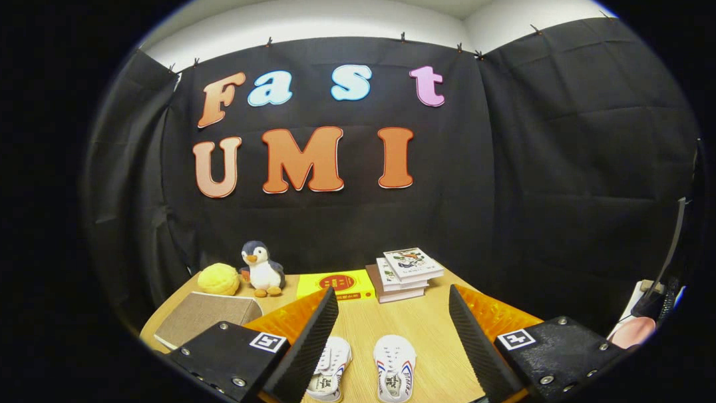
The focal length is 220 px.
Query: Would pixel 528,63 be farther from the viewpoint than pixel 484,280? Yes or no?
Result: No
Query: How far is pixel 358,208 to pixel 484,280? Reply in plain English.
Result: As the crow flies, pixel 358,208 to pixel 484,280 is 86.7 cm.
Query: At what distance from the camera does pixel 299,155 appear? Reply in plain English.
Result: The depth of pixel 299,155 is 90.0 cm.
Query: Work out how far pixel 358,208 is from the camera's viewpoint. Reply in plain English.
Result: Seen from the camera, pixel 358,208 lies at a depth of 94.1 cm.
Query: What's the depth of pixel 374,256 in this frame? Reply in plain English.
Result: The estimated depth of pixel 374,256 from the camera is 96.0 cm.
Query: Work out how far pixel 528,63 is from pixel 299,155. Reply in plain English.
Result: The 3D distance between pixel 528,63 and pixel 299,155 comes to 128.5 cm.
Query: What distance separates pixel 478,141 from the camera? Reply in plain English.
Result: The distance from the camera to pixel 478,141 comes out to 97.0 cm.
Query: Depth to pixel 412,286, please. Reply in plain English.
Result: The distance between the lens and pixel 412,286 is 60.0 cm.
